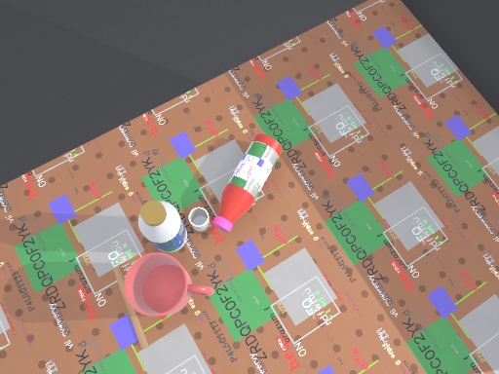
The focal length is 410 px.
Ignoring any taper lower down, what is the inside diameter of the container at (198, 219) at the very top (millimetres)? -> 26 mm
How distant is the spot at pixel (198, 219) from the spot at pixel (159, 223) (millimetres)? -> 155 mm
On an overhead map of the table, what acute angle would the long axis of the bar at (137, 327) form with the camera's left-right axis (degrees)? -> 65°
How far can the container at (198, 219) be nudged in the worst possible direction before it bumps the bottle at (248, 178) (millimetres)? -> 5 mm
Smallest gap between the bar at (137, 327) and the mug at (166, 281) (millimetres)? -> 15 mm
